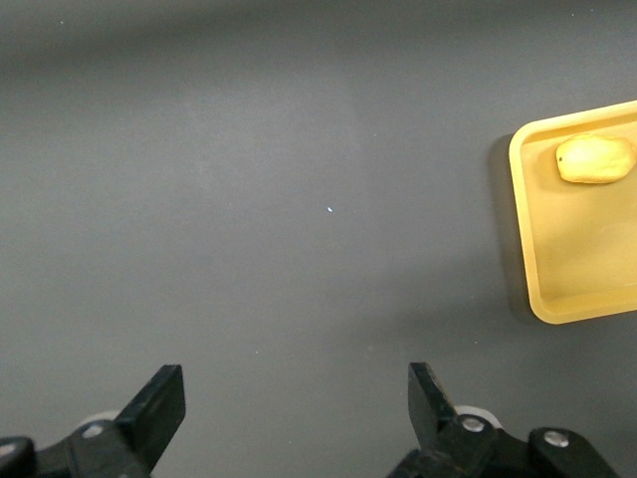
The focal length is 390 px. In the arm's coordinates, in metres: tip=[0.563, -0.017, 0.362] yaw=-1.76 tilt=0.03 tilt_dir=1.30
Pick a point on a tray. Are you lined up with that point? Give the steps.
Tray: pixel (530, 267)
Spot straight below the gripper: (323, 265)
Offset right in the image: about 0.267 m
Offset up in the image: about -0.004 m
Image right, in the arm's axes = (cos(yaw), sin(yaw)) = (cos(-1.76), sin(-1.76)) = (-0.188, -0.982)
Image up, in the arm's axes = (-sin(yaw), cos(yaw)) = (0.982, -0.188)
Move = offset right * image right + offset up * image up = 0.267 * (-0.188, -0.982) + (-0.004) * (0.982, -0.188) = (-0.054, -0.261) m
Target = tip + move = (0.563, -0.017) + (-0.054, -0.261) = (0.509, -0.278) m
Length of the move = sqrt((-0.054)^2 + (-0.261)^2) = 0.267 m
Lined up (within 0.02 m)? 0.267 >= 0.02, so no
